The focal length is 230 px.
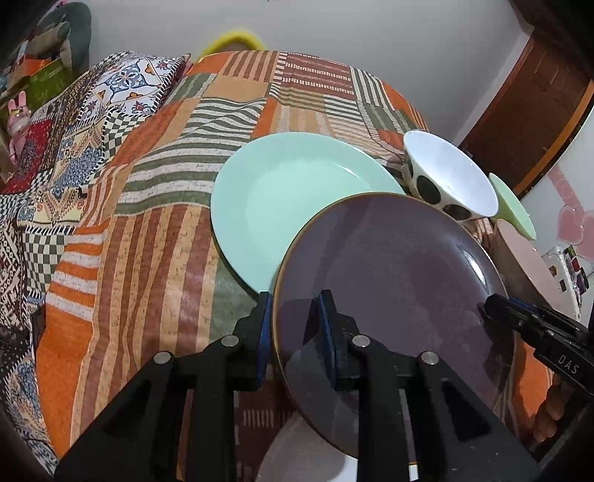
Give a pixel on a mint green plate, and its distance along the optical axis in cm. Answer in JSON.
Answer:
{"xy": [293, 193], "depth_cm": 19.2}

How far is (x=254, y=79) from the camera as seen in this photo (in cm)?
40.6

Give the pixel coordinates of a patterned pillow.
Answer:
(126, 85)

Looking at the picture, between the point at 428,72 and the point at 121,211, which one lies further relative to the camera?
the point at 428,72

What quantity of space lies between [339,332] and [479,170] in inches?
11.94

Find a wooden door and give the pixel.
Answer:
(535, 111)

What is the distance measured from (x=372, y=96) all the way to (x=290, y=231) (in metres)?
0.51

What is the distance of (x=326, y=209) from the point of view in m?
0.15

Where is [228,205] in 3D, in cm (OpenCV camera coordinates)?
(-5.1, -2.5, 16.0)

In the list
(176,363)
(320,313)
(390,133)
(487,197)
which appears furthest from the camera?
(390,133)

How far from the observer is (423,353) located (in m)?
0.07

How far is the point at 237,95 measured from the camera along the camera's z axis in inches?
13.56

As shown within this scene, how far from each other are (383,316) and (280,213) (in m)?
0.11

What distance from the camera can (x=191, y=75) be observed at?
373 millimetres

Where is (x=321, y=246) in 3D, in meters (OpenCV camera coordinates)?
(0.014, 0.004, 0.138)

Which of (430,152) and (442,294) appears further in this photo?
(430,152)

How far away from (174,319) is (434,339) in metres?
0.17

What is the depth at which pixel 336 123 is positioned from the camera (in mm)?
362

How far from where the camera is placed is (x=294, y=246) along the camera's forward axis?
0.428ft

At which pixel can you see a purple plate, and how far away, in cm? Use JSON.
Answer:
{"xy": [394, 282], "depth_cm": 14.5}

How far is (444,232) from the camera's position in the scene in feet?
0.54
